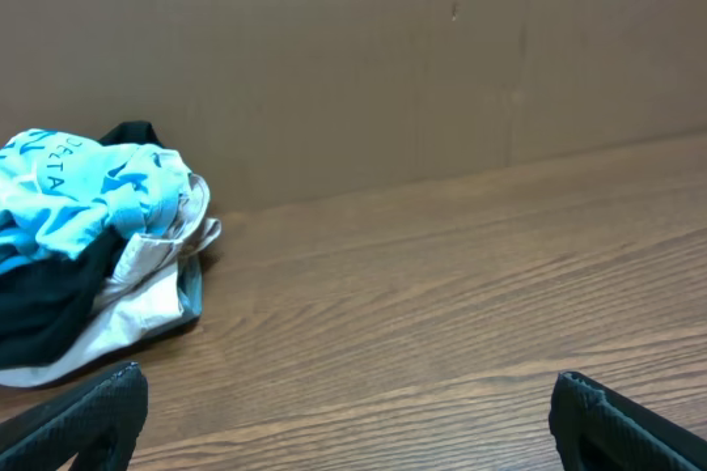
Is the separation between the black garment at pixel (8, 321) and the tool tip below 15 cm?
no
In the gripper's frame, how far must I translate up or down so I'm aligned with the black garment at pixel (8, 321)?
down: 12.0 cm
